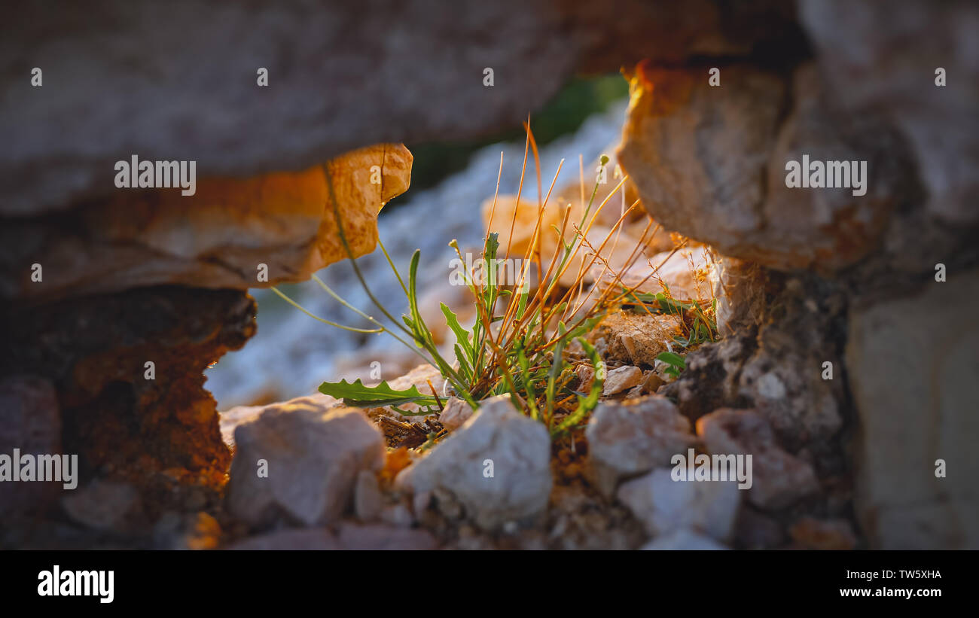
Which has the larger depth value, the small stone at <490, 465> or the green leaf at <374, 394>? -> The green leaf
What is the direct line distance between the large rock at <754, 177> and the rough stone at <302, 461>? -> 34.7 cm
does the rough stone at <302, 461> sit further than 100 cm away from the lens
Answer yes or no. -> No
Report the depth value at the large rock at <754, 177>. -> 51.6 cm
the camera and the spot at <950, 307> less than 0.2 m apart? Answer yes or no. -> No
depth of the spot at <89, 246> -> 50.7 cm
